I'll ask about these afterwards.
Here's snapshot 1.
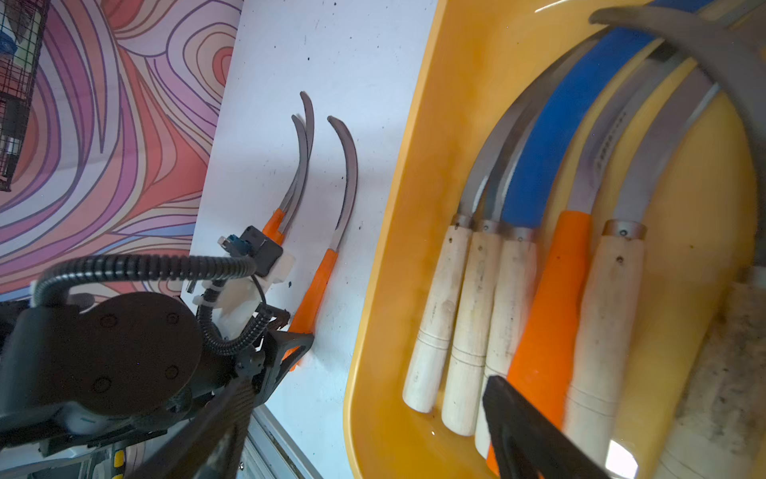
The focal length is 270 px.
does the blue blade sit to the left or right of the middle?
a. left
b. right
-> b
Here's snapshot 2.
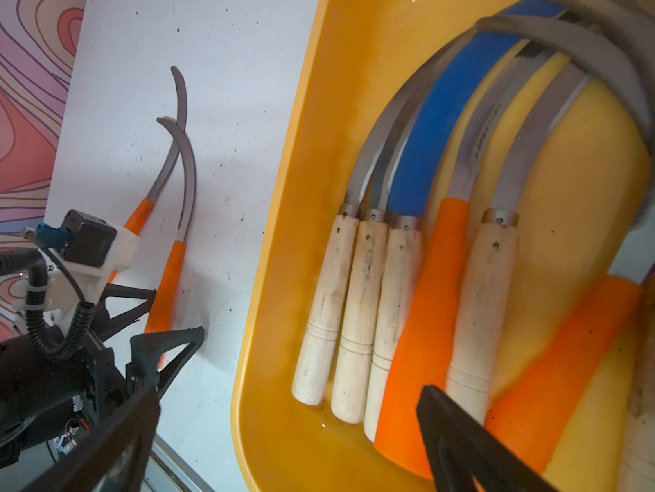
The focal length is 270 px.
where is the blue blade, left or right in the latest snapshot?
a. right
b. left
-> a
